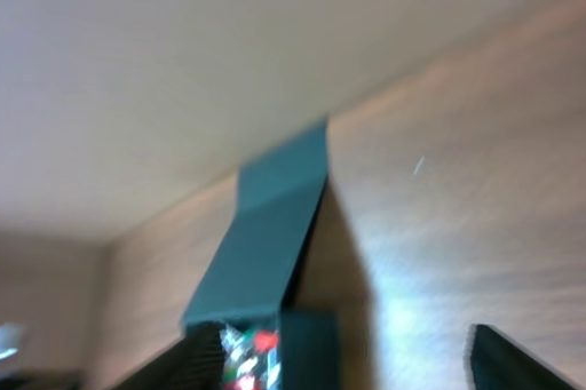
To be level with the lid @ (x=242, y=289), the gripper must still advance 27 cm.
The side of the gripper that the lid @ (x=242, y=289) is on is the left.
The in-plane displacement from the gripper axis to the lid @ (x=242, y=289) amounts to 12 cm left and 19 cm down.
